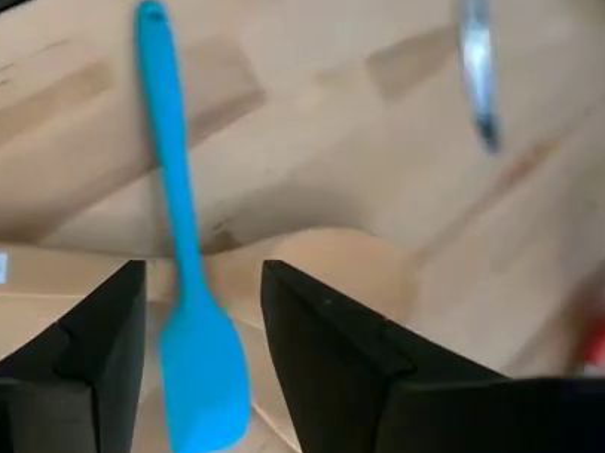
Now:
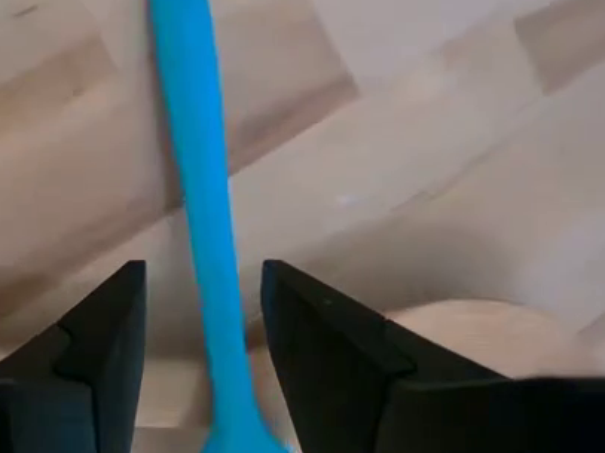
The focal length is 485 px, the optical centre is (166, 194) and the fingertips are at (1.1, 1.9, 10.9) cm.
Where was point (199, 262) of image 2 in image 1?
[172, 204]
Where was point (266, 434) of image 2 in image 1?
[214, 305]
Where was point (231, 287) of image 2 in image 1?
[190, 220]
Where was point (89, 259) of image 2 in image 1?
[99, 199]
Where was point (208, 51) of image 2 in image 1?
[175, 72]
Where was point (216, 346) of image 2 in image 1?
[182, 253]
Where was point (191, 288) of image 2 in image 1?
[164, 220]
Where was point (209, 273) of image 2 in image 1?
[178, 212]
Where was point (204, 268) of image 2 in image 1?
[175, 208]
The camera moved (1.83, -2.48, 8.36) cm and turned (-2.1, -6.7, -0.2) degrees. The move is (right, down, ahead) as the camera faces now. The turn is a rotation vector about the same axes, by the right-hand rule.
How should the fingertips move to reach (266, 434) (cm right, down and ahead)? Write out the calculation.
Same point in image 1: (214, 305)
Lens distortion: small
With the camera's turn undone = (214, 305) rotated by (2.1, 6.7, 0.2) degrees = (271, 289)
Disparity in y = 289 - 434 = -145 px
Pixels from centre = 289 - 194 = 95 px
Depth = (focal length * move down - pixels from centre * move ahead) / disparity = (485 * (-2.48) - 95 * 8.36) / (-145) = (-1202.8 - 794.2) / (-145) = -1997 / (-145) = 13.8 cm
Right of the camera = (x - centre x) * depth / focal length = (266 - 166) * 13.8 / 485 = 2.8 cm
Down from the camera = (y - centre y) * depth / focal length = (434 - 194) * 13.8 / 485 = 6.8 cm
From the fingertips = (right, down, depth) - fingertips = (2.8, 6.8, 13.8) - (1.1, 1.9, 10.9) = (1.7, 4.9, 2.9) cm
Between the fingers? no
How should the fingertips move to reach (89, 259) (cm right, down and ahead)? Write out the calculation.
Same point in image 1: (99, 199)
Lens distortion: small
With the camera's turn undone = (99, 199) rotated by (2.1, 6.7, 0.2) degrees = (156, 181)
Disparity in y = 181 - 259 = -78 px
Pixels from centre = 181 - 194 = -13 px
Depth = (focal length * move down - pixels from centre * move ahead) / disparity = (485 * (-2.48) - (-13) * 8.36) / (-78) = (-1202.8 - (-108.68)) / (-78) = -1094.12 / (-78) = 14.0 cm
Right of the camera = (x - centre x) * depth / focal length = (89 - 166) * 14.0 / 485 = -2.2 cm
Down from the camera = (y - centre y) * depth / focal length = (259 - 194) * 14.0 / 485 = 1.9 cm
From the fingertips = (right, down, depth) - fingertips = (-2.2, 1.9, 14.0) - (1.1, 1.9, 10.9) = (-3.3, 0.0, 3.1) cm
Between the fingers? no
